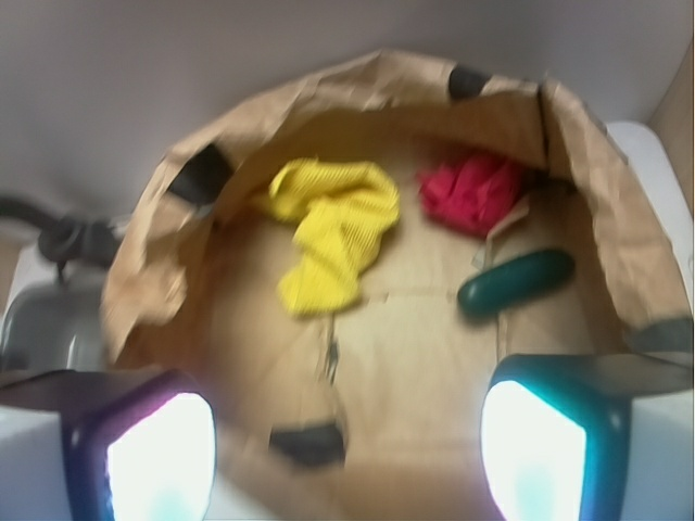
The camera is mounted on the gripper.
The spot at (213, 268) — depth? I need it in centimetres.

The spot at (213, 268) sits about 25.9 centimetres away.

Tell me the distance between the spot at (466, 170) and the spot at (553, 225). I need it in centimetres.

My estimate is 6.3 centimetres.

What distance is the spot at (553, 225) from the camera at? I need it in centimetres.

Roughly 21.2 centimetres.

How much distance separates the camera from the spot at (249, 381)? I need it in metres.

The depth is 0.224 metres.

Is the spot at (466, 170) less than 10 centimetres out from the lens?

no

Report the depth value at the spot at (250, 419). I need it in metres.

The spot at (250, 419) sits about 0.216 metres away.

